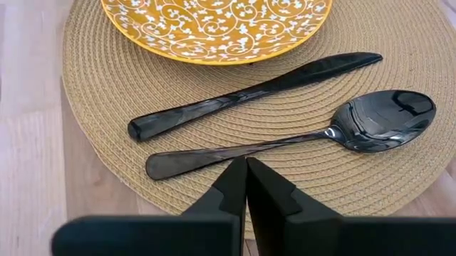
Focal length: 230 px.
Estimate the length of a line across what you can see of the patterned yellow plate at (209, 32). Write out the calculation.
Actual size ≈ 14.8 cm
Opposite edges: (122, 32), (314, 32)
Size in pixels = 314 - 122 = 192 px
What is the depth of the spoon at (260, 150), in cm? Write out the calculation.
Actual size ≈ 19.9 cm
Opposite edges: (151, 178), (435, 107)
Size in pixels = √((435 - 151)² + (178 - 107)²) = 293 px
Depth = focal length × actual size / size in pixels = 230 × 19.9 / 293 = 15.6 cm
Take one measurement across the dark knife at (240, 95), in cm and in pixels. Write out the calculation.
Actual size ≈ 20.4 cm
Opposite edges: (128, 133), (370, 52)
Size in pixels = √((370 - 128)² + (133 - 52)²) = 255 px
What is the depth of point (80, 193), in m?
0.146
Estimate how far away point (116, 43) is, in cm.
19.1
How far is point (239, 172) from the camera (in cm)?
8.5
